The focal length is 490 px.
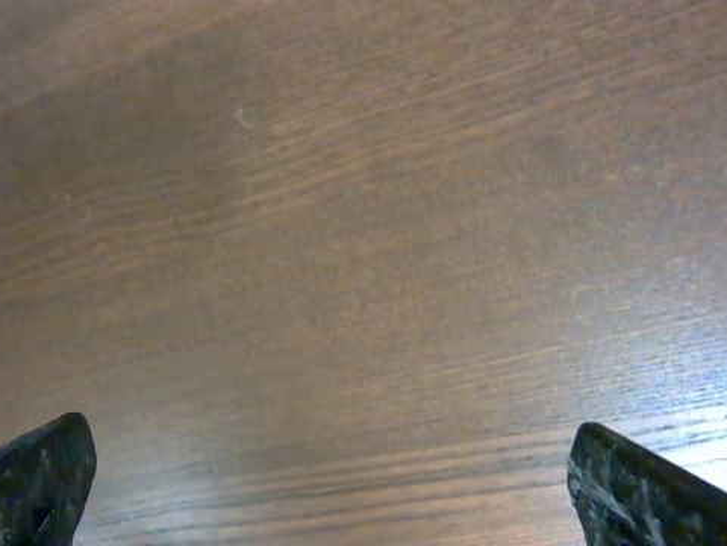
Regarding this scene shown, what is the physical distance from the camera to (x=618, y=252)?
0.233 m

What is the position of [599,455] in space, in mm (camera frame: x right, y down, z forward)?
(41, 32, 88)

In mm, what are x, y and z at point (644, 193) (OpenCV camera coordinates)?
(127, -36, 230)

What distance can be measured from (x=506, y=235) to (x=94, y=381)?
0.239m

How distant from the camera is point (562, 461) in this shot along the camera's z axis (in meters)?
0.244

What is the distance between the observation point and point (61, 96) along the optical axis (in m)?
0.261

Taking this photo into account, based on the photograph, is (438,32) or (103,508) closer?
(438,32)

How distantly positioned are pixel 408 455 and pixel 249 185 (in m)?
0.161

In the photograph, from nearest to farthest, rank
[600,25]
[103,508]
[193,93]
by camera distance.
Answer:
[600,25] < [193,93] < [103,508]

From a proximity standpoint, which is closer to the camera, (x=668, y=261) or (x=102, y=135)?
(x=668, y=261)

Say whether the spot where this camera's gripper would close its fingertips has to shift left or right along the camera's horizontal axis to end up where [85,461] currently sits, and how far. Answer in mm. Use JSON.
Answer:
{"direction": "left", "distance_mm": 47}

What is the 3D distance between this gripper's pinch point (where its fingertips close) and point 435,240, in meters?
0.162

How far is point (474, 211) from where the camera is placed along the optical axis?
0.786 ft

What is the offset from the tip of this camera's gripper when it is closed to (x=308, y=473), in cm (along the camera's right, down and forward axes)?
(-2.4, 7.3, 16.7)

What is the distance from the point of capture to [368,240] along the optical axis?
0.247m

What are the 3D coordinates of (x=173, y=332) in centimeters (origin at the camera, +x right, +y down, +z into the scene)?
(-10.5, 3.3, 26.5)

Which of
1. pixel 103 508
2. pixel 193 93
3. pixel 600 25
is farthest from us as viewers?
pixel 103 508

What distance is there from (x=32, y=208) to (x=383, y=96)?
0.208 metres

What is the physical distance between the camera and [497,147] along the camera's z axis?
0.773 ft

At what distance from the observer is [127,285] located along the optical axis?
26.6cm

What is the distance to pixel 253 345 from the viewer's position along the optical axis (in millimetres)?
260

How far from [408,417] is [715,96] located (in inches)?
7.97

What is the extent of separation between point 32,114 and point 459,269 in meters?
0.250

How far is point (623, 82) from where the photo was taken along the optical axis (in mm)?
227

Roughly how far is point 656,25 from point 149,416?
0.319m

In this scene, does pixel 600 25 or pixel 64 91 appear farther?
pixel 64 91

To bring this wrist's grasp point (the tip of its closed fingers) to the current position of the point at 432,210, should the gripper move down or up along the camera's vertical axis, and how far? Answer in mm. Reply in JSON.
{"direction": "up", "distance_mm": 65}
